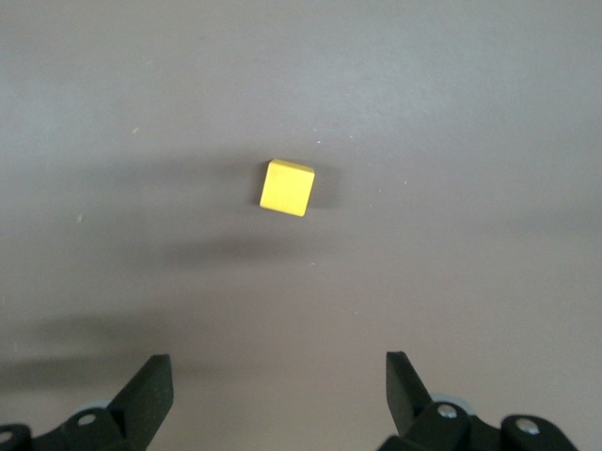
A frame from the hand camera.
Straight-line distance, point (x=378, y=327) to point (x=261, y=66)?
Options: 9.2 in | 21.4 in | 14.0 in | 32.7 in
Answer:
14.0 in
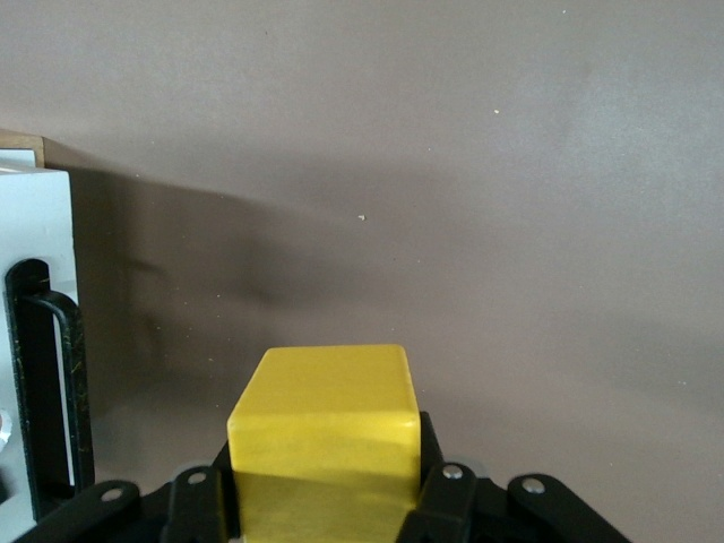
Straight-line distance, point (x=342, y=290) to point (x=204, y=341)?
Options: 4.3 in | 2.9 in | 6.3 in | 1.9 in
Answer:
6.3 in
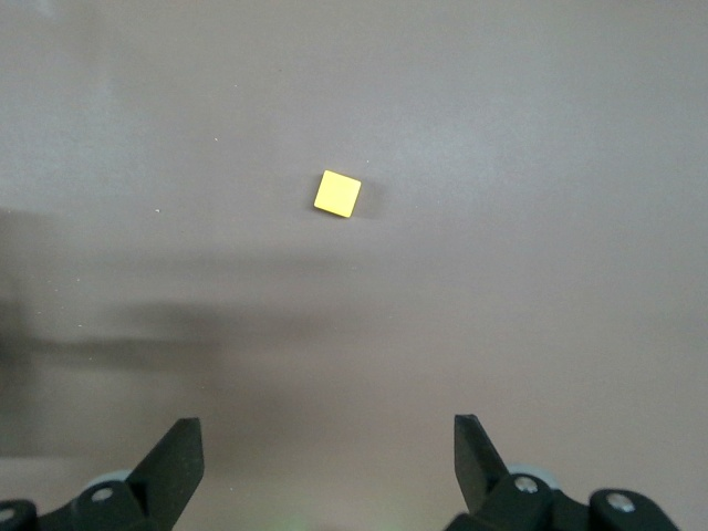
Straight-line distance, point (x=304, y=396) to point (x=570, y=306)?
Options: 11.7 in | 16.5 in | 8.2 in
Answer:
16.5 in
